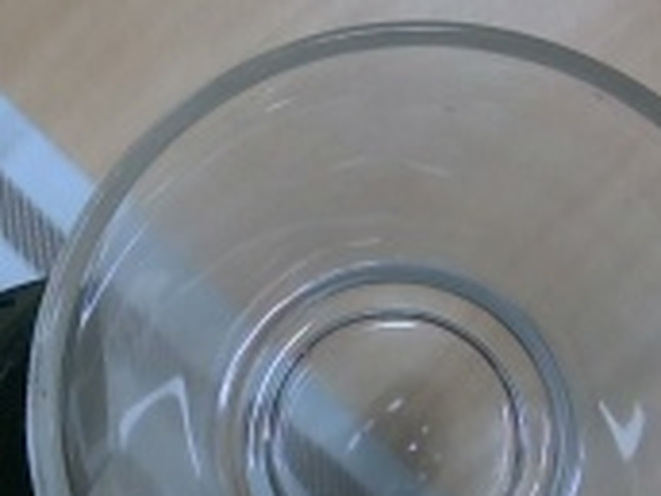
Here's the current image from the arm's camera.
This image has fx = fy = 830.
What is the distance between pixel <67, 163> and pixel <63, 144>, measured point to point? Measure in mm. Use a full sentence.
Pixel <67, 163> and pixel <63, 144> sit about 6 millimetres from each other.
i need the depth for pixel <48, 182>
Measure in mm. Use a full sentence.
Pixel <48, 182> is at a depth of 212 millimetres.
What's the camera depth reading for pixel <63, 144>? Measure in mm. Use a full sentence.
From the viewpoint of this photo, pixel <63, 144> is 215 millimetres away.
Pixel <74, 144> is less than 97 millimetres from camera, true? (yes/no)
no
